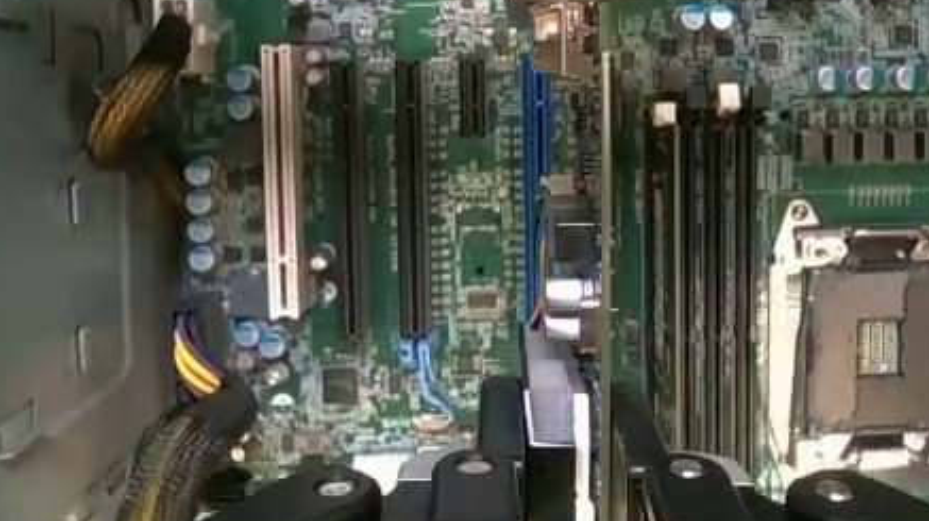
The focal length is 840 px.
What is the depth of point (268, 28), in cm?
27.2
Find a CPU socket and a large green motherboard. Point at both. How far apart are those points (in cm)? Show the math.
CPU socket: pixel (879, 309), depth ≈ 27.9 cm
Large green motherboard: pixel (885, 47), depth ≈ 27.7 cm
Difference in the image plane ≈ 8.8 cm
Depth difference = 27.9 - 27.7 = 0.2 cm
Total distance = √(difference in the image plane² + depth difference²) = √(8.8² + 0.2²) = 8.8 cm
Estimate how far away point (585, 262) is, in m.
0.146
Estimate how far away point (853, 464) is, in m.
0.277
